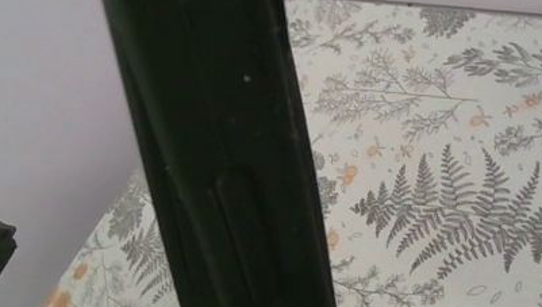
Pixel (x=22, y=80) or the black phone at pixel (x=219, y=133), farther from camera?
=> pixel (x=22, y=80)
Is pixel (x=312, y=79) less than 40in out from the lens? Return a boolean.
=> True
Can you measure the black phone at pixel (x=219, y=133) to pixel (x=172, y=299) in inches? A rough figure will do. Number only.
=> 20
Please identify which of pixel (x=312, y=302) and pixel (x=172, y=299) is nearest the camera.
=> pixel (x=312, y=302)
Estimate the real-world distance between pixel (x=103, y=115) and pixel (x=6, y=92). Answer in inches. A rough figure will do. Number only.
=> 4
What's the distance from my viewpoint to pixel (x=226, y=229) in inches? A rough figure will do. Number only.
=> 2
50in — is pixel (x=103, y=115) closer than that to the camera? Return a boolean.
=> True
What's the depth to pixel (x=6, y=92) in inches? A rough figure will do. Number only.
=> 26
